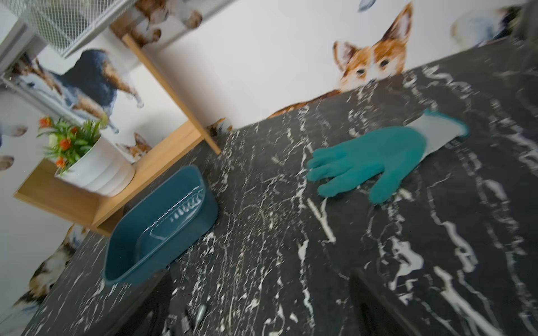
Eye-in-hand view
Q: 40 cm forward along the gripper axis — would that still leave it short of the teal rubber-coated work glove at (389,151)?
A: No
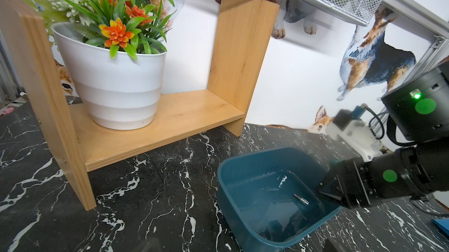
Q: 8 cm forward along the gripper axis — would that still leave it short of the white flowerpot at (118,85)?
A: Yes
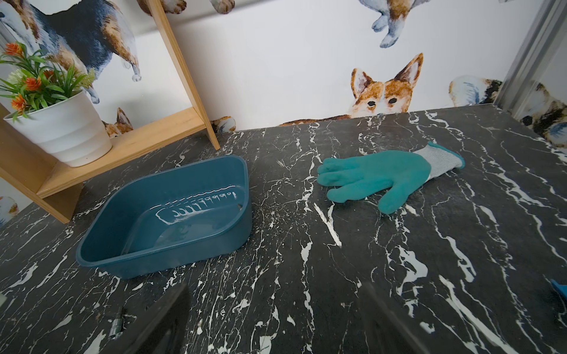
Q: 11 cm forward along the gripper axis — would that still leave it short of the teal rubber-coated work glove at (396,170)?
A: Yes
